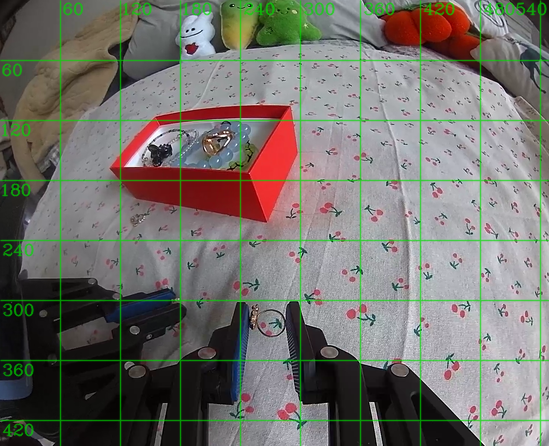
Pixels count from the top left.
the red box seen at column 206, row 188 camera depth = 18 cm
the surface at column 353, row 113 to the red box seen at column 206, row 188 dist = 21 cm
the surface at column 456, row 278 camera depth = 13 cm
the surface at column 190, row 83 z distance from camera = 38 cm
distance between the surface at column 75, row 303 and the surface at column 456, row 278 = 27 cm
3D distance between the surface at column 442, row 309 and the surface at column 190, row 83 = 51 cm
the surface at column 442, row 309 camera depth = 12 cm
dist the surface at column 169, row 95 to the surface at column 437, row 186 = 47 cm
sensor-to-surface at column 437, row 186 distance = 18 cm
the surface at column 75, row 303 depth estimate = 11 cm
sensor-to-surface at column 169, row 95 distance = 39 cm
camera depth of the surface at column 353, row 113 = 26 cm
